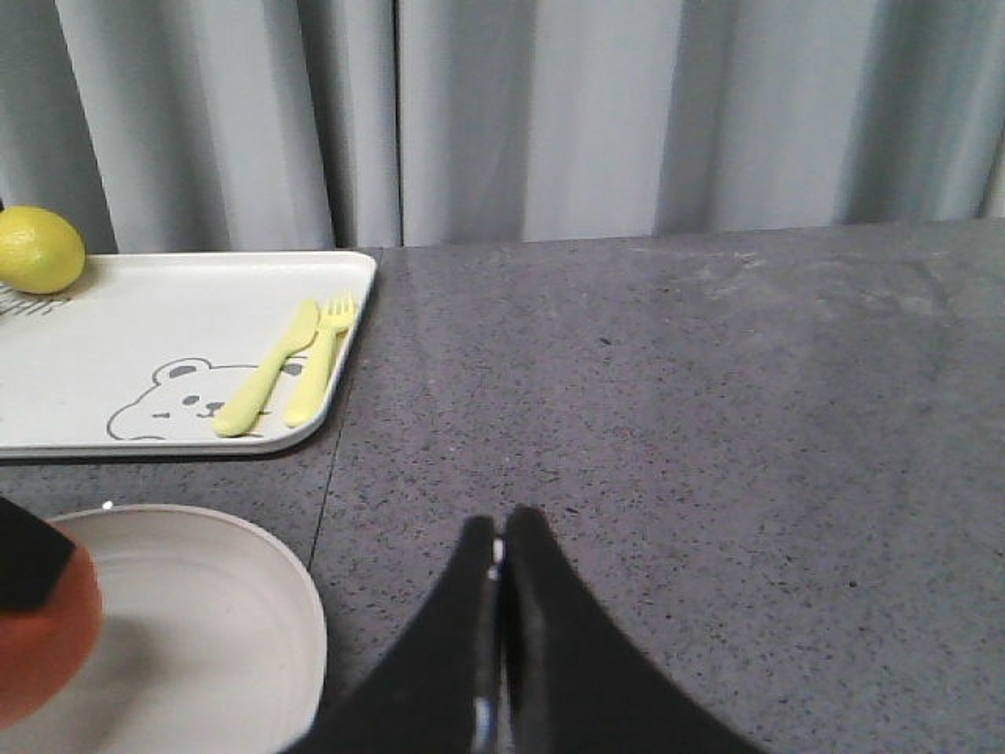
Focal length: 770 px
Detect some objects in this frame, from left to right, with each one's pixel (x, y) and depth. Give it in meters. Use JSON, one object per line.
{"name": "yellow lemon", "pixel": [41, 252], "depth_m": 0.572}
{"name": "orange round object", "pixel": [41, 649], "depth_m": 0.239}
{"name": "white tray", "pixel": [132, 358], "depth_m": 0.513}
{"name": "white plate", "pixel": [212, 640], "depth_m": 0.319}
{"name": "yellow plastic fork", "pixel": [338, 316], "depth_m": 0.545}

